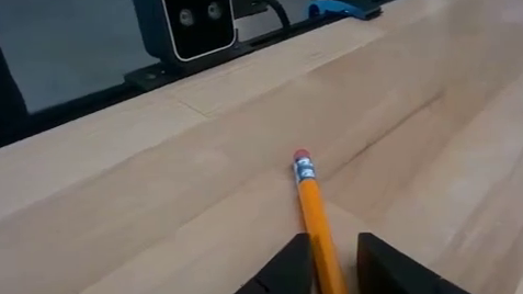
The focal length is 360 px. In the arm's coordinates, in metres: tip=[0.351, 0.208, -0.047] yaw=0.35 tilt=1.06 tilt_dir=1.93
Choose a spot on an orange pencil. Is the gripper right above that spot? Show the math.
Orange pencil: at (323, 246)
Going straight down, the gripper lands at: (331, 248)
Offset right in the image ~ -0.002 m
Offset up in the image ~ -0.002 m
Image right, in the arm's axes = (cos(yaw), sin(yaw)) = (cos(0.35), sin(0.35)) = (0.939, 0.343)
Image up, in the arm's axes = (-sin(yaw), cos(yaw)) = (-0.343, 0.939)
Move = offset right * image right + offset up * image up = -0.002 * (0.939, 0.343) + (-0.002) * (-0.343, 0.939) = (-0.001, -0.003) m
Goal = tip + move = (0.351, 0.208) + (-0.001, -0.003) = (0.350, 0.205) m
Distance to move = sqrt((-0.001)**2 + (-0.003)**2) = 0.003 m
Lined up (within 0.02 m)? 0.003 < 0.02, so yes
